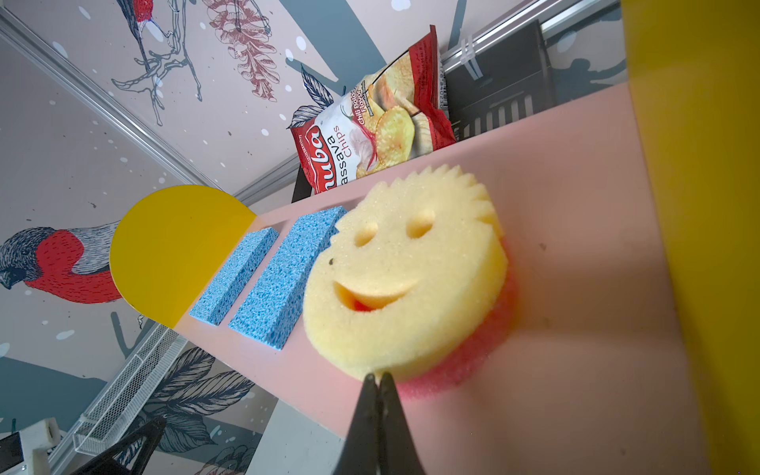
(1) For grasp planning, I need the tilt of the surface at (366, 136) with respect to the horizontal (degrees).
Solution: 75°
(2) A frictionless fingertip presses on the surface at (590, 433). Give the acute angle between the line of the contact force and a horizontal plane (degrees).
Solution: 90°
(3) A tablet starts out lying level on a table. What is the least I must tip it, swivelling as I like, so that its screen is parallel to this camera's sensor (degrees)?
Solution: 57°
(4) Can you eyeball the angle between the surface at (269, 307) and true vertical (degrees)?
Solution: 87°
